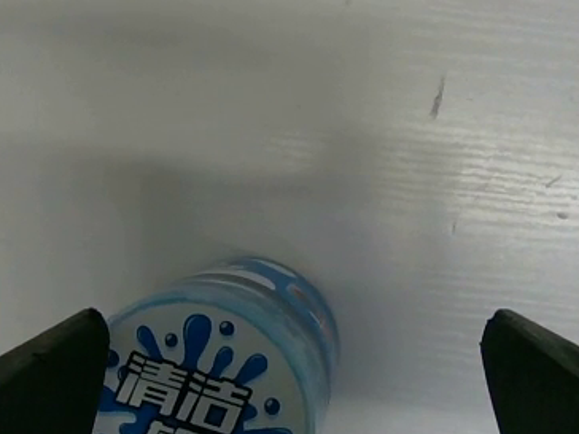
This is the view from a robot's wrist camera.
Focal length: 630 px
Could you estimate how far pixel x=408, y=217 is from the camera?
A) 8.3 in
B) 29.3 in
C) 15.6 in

A

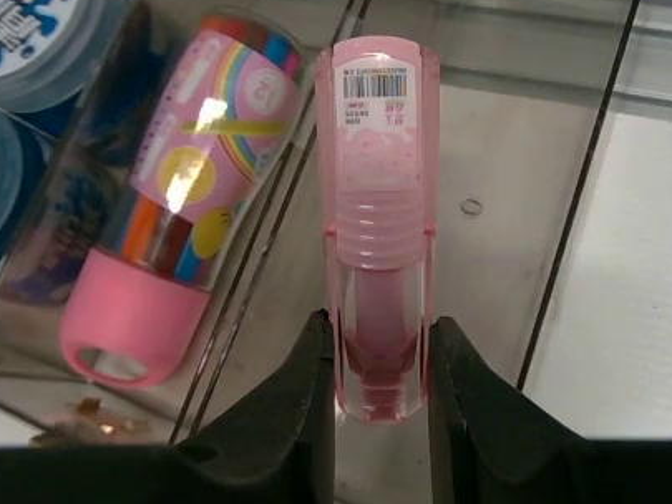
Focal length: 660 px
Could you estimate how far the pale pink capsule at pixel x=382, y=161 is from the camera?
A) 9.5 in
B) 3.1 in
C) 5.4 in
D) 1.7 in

C

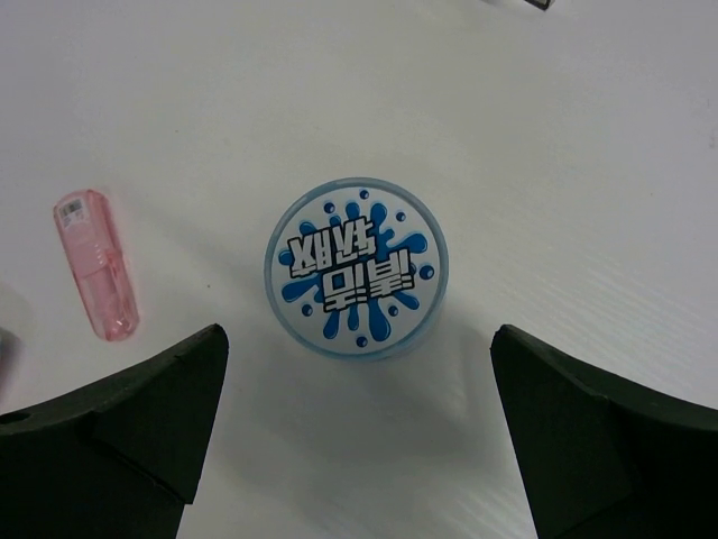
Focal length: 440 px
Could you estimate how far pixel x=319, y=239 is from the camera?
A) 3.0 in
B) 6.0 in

B

